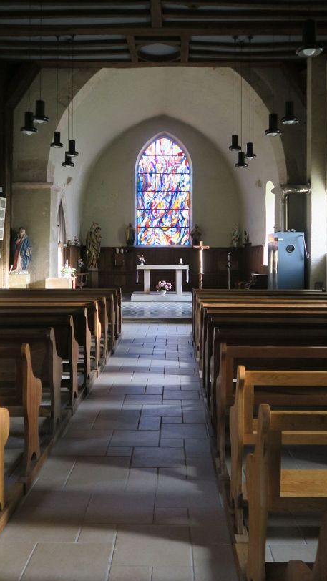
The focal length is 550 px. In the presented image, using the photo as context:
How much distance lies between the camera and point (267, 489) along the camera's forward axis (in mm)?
1895

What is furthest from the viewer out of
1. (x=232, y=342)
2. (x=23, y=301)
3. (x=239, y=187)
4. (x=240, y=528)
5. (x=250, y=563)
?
(x=239, y=187)

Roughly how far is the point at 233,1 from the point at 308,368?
718cm

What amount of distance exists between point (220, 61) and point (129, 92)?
480 centimetres

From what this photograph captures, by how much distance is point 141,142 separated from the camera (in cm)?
1959

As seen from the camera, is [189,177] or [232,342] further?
[189,177]

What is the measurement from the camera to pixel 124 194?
1981 cm

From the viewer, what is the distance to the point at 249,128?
15.4 m

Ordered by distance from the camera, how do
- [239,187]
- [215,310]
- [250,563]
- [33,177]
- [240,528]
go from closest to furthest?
[250,563] < [240,528] < [215,310] < [33,177] < [239,187]

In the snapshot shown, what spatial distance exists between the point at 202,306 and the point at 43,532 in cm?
401

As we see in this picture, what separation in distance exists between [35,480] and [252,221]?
15.2 metres

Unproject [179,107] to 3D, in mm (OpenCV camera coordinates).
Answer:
(523, -6077, 17903)

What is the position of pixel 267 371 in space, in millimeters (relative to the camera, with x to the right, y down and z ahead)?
(512, 399, 2740)

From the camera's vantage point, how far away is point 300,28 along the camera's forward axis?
9.91 m

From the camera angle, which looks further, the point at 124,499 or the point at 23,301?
the point at 23,301

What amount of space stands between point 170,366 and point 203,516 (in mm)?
3927

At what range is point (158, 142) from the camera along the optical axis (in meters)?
19.8

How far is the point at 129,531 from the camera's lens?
278cm

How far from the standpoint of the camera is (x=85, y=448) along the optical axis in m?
4.01

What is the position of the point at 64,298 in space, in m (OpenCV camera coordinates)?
(-1.42, 0.11, 7.88)

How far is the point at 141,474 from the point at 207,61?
10.6m

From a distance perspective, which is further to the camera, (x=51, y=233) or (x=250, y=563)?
(x=51, y=233)

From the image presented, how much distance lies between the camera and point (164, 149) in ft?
65.3
